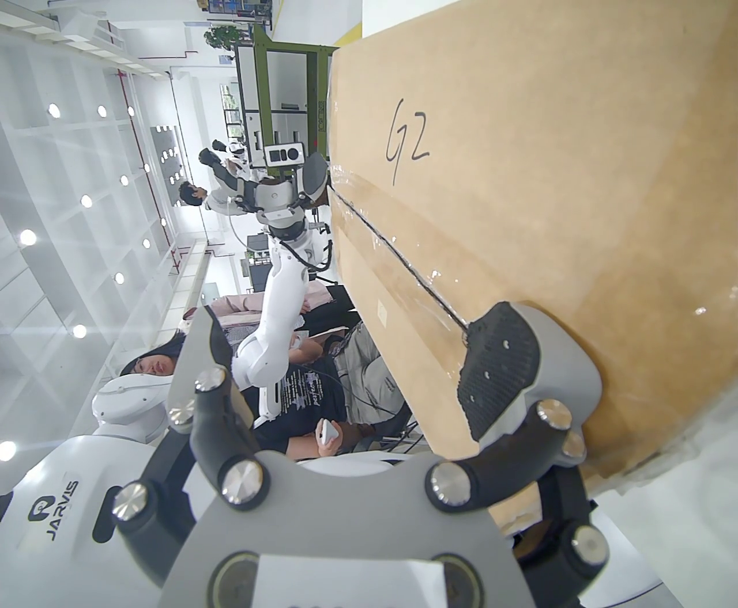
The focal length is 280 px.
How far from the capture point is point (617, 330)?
65 millimetres

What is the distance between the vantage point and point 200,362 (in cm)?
8.8

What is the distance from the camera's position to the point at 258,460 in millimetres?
58

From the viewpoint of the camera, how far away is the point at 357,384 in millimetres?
1017

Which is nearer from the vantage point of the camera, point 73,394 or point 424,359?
point 424,359

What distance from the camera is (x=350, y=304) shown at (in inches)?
55.40

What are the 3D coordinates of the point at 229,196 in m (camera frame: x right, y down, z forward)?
(-0.175, -0.135, 0.377)

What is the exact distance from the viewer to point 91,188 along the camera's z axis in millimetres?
4345

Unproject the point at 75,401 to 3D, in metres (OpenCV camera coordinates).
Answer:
(-3.883, 1.491, 3.589)

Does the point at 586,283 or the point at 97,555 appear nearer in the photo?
the point at 586,283

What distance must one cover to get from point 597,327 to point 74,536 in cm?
52.7

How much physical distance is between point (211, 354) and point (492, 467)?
85 mm

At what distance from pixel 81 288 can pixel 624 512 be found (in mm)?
5798

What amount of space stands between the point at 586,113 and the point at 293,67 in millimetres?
1940

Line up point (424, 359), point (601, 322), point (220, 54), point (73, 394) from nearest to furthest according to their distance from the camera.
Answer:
point (601, 322) < point (424, 359) < point (73, 394) < point (220, 54)

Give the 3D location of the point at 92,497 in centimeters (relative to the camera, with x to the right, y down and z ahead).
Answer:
(-33.8, 26.2, 32.2)

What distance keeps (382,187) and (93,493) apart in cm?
50.6

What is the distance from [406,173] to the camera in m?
0.146

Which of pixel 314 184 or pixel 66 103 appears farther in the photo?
pixel 66 103

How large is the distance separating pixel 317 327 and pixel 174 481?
4.297ft

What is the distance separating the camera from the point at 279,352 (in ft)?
1.888

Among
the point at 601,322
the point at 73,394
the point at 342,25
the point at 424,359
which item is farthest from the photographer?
the point at 73,394

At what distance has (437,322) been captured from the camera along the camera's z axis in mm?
149
